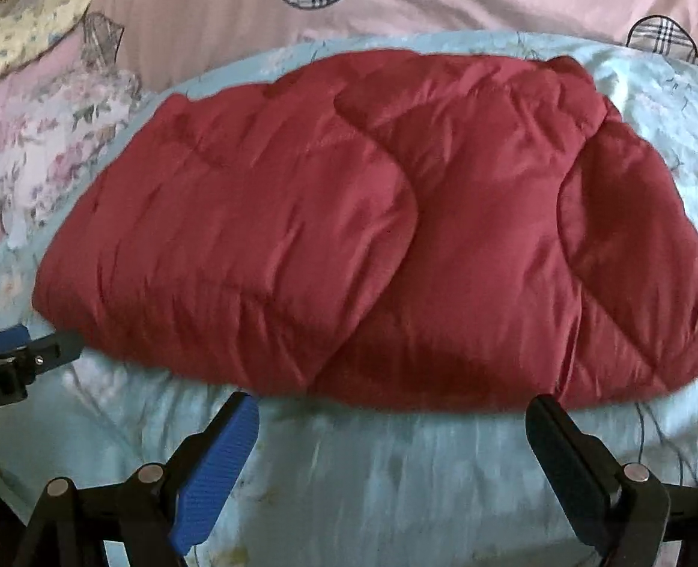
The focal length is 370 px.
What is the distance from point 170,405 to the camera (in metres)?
0.230

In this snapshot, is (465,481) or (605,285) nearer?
(605,285)

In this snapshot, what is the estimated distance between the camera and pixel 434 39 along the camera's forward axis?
47.7 cm

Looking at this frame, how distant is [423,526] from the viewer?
0.133 metres

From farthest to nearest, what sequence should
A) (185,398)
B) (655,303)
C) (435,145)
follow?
(185,398), (435,145), (655,303)

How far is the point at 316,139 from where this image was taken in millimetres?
196

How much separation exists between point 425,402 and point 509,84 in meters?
0.199

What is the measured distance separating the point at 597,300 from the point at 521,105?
0.131 metres

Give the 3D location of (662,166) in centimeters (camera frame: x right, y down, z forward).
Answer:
(16.9, -6.7, 14.1)

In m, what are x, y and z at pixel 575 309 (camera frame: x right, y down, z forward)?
(0.082, 0.009, 0.116)

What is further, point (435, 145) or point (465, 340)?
point (435, 145)

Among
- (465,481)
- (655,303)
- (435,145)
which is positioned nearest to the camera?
(655,303)

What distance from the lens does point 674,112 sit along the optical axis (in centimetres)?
29.7

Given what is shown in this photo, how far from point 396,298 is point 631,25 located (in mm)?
651

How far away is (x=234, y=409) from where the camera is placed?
98 mm

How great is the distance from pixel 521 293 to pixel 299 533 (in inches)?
6.15

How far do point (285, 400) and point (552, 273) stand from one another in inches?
6.45

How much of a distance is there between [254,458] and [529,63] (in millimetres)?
347

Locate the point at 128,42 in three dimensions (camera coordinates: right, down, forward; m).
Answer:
(-0.491, -0.514, 0.563)

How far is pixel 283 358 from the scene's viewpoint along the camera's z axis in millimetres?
158

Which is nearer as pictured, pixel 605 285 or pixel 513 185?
pixel 605 285

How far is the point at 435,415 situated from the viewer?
0.546ft

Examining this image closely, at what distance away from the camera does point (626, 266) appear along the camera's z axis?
4.47 inches
